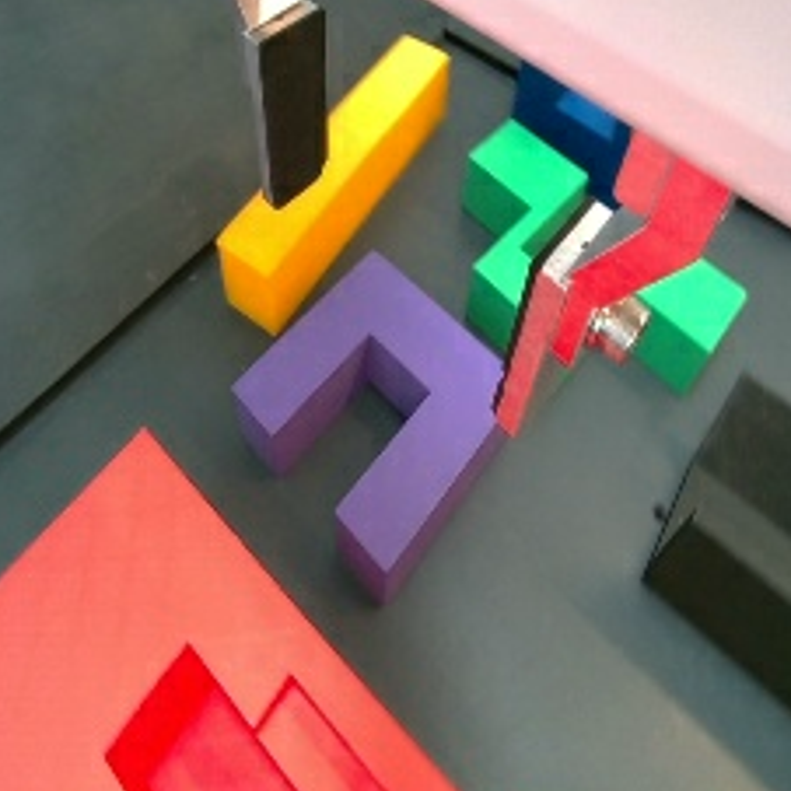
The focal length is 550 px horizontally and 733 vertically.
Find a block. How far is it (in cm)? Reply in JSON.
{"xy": [271, 257], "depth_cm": 28.9}
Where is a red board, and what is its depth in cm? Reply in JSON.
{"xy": [26, 701], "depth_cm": 17.3}
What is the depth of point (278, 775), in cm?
20.5
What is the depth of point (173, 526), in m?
0.20
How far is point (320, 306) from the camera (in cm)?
28.3
